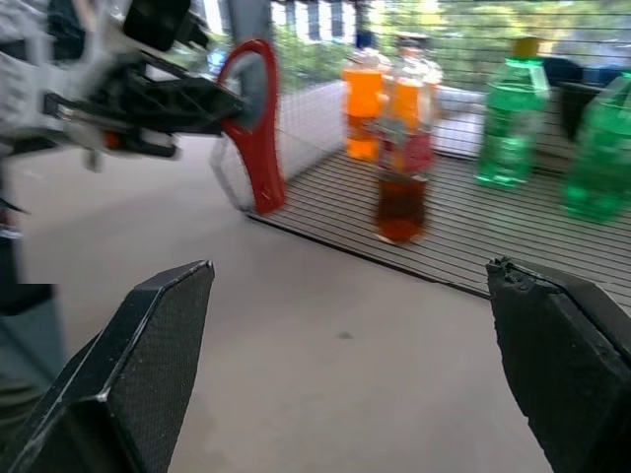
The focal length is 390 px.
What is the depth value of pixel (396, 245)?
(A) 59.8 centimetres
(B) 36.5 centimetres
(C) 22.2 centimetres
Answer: B
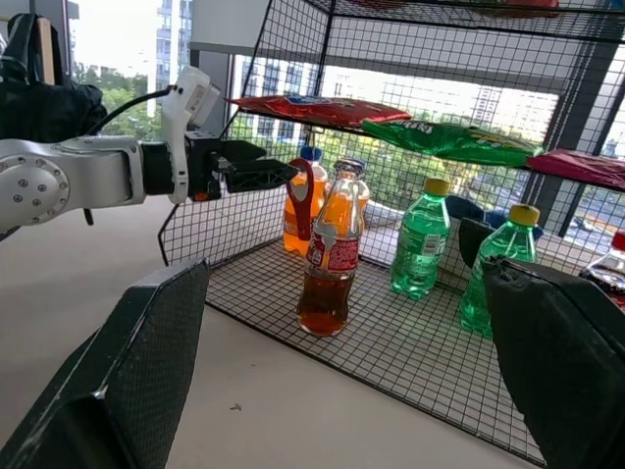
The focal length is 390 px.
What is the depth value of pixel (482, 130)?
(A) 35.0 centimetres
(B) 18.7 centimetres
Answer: A
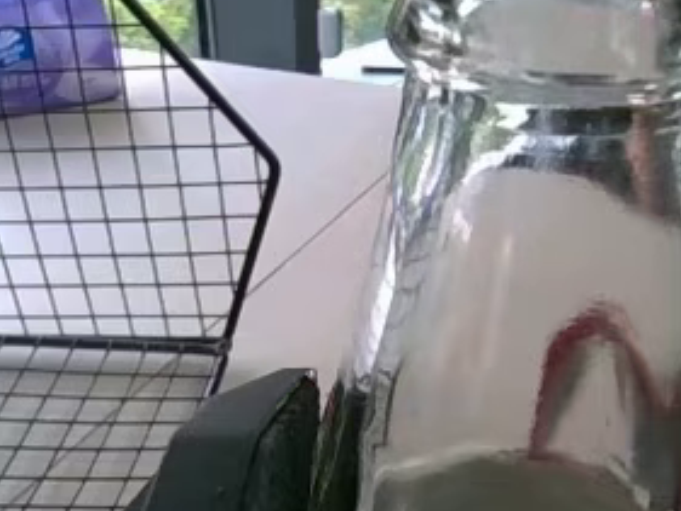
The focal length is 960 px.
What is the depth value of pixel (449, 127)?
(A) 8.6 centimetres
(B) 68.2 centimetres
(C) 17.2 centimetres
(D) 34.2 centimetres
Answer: A
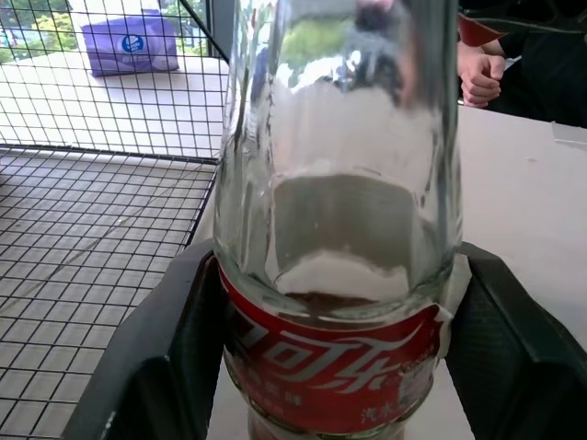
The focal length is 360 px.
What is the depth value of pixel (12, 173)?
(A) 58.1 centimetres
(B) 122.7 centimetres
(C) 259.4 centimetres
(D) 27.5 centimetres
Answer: D
